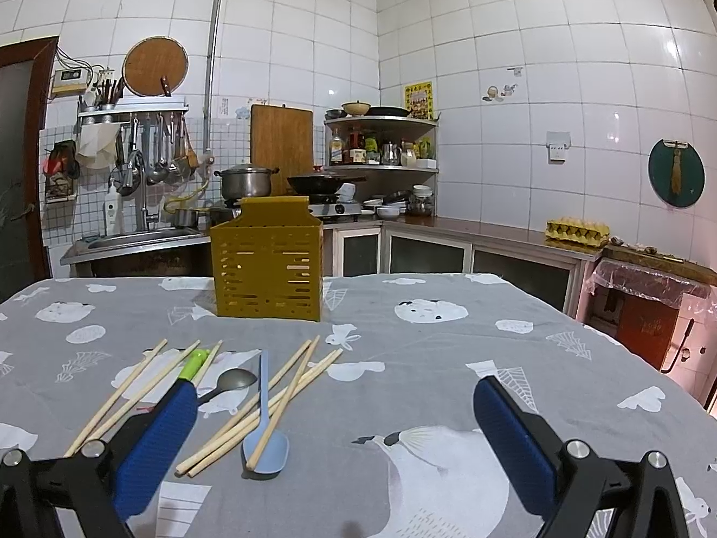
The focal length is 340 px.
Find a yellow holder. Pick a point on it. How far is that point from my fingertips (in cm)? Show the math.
Where the fingertips would meet: pixel (336, 373), depth ≈ 12.9 cm
Yellow holder: pixel (268, 271), depth ≈ 44.8 cm
Forward = object depth − fingertip depth = 44.8 − 12.9 = 31.9 cm
Right of the fingertips ≈ -9.0 cm
Down from the fingertips ≈ -4.9 cm
Distance = √(forward² + right² + down²) = √(31.9² + (-9.0)² + (-4.9)²) = 33.5 cm
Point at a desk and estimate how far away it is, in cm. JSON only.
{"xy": [441, 359], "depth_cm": 34.8}
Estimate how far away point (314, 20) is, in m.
1.820
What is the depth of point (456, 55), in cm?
172.2
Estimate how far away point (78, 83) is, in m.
1.077
